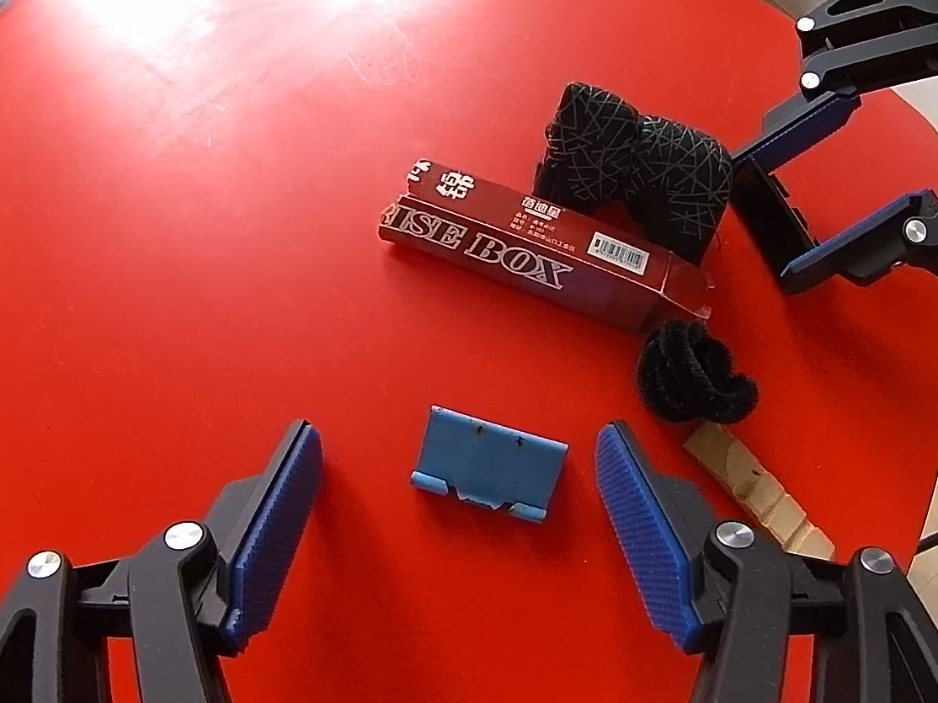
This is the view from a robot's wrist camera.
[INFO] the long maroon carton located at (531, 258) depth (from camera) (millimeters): 138
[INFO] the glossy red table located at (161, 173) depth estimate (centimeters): 16.9
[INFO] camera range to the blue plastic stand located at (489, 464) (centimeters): 11.1
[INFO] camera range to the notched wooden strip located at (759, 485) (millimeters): 113
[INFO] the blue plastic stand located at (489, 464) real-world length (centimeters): 3.2
